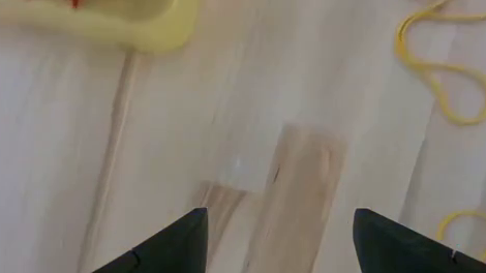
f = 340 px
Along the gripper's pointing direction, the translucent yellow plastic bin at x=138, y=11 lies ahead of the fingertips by 12 centimetres.
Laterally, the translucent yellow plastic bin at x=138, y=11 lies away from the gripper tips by 8 centimetres to the left.
